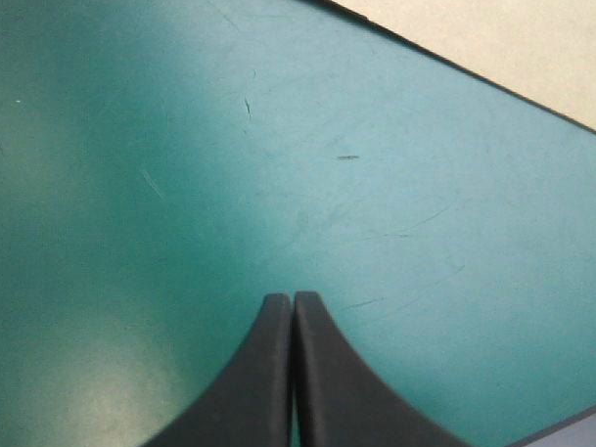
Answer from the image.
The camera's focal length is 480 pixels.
d(the point at column 392, row 255, the teal-green cover at column 176, row 187): 10.0 cm.
the point at column 392, row 255 vs the point at column 289, row 389 farther: The point at column 392, row 255.
the point at column 162, row 312 z-depth: 20.7 cm.
distance camera to the teal-green cover at column 176, row 187: 21.6 cm.
viewer distance to the point at column 402, row 427: 6.6 cm.
camera depth of the point at column 325, row 425: 6.7 cm.
